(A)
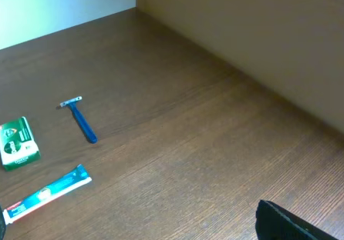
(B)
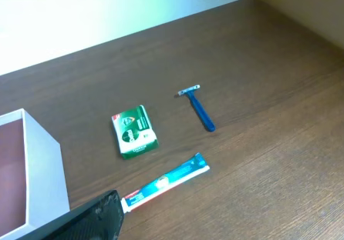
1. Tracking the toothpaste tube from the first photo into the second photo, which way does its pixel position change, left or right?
Right.
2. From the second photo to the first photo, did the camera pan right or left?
Right.
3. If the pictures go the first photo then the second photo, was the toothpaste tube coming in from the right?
No.
